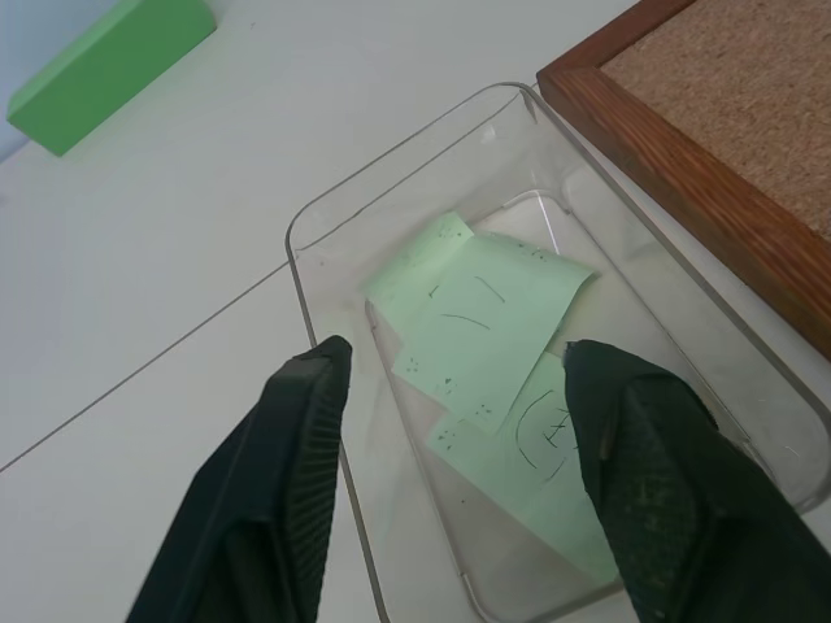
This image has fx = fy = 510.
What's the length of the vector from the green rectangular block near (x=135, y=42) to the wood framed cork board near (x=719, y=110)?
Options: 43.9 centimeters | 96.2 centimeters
43.9 centimeters
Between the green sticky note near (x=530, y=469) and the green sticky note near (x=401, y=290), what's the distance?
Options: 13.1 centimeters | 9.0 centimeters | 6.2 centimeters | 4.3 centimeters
9.0 centimeters
